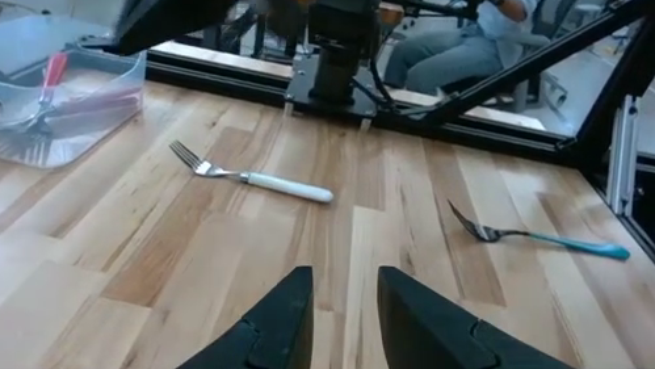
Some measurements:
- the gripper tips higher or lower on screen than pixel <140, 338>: Higher
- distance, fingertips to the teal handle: 43.9 cm
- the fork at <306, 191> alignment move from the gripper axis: Left by 1.6 cm / down by 6.8 cm
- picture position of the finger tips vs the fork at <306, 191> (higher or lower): Lower
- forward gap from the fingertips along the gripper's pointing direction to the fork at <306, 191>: 30.5 cm
